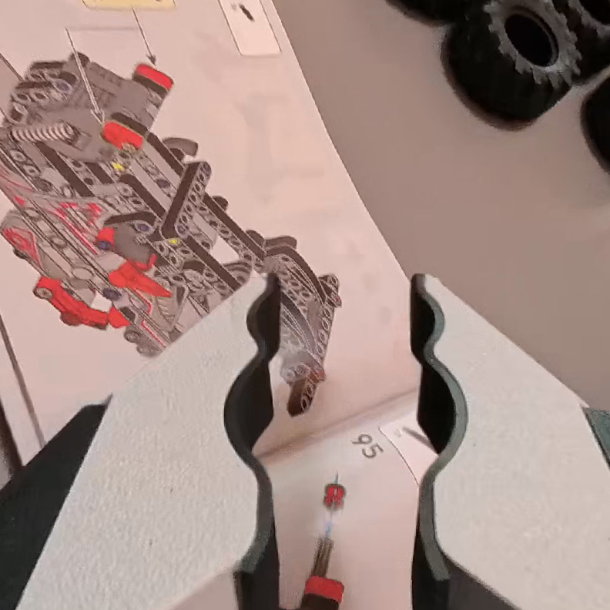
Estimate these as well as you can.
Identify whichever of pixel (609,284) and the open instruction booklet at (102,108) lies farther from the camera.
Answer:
pixel (609,284)
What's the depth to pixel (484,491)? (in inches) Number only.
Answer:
3.0
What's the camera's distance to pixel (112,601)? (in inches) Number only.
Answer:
2.6
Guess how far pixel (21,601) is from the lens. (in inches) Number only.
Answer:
2.6
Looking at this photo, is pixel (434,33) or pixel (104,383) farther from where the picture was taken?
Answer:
pixel (434,33)
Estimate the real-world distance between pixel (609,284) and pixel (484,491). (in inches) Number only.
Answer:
8.8
